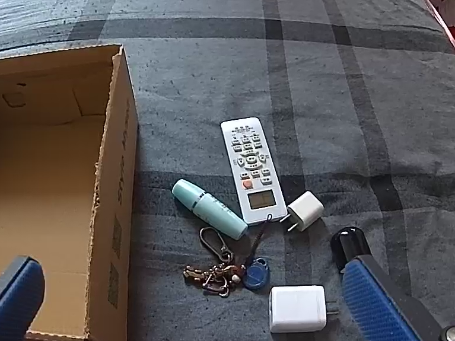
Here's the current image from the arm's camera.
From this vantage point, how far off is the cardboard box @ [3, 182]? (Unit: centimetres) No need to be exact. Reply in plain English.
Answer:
The cardboard box @ [3, 182] appears at a camera distance of 41 centimetres.
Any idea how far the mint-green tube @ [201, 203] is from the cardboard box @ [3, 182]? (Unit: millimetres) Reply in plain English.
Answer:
The estimated distance from the cardboard box @ [3, 182] to the mint-green tube @ [201, 203] is 249 millimetres.
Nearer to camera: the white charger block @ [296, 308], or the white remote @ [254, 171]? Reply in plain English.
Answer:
Between the white charger block @ [296, 308] and the white remote @ [254, 171], the one that comes first in depth is the white charger block.
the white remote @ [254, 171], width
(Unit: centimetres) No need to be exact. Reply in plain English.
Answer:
Edge to edge, the white remote @ [254, 171] spans 5 centimetres.
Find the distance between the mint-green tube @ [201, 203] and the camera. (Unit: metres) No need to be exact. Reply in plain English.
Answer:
The range from the camera to the mint-green tube @ [201, 203] is 0.37 metres.
